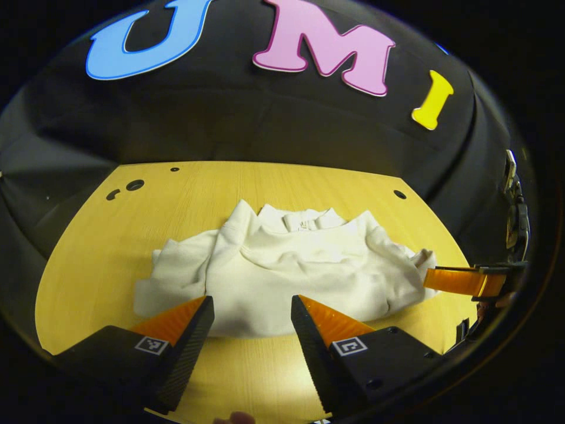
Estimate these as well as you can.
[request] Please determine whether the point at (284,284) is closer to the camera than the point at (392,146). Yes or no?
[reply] yes
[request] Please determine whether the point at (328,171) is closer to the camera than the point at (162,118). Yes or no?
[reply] no
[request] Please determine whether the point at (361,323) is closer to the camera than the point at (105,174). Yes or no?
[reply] yes
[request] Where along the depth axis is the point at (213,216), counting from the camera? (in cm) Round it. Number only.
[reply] 36
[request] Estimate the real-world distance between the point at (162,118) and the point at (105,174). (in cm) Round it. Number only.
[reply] 32
